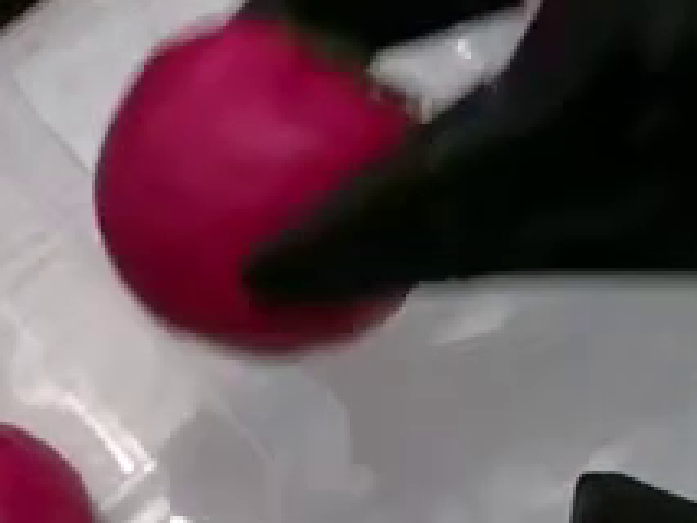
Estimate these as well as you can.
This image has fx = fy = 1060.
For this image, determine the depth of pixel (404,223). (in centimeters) 17.4cm
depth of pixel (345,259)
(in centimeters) 18.0cm
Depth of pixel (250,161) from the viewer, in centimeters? 18.2cm
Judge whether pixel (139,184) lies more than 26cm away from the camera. no
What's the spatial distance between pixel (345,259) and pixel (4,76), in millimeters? 245mm
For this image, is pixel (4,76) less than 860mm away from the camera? yes
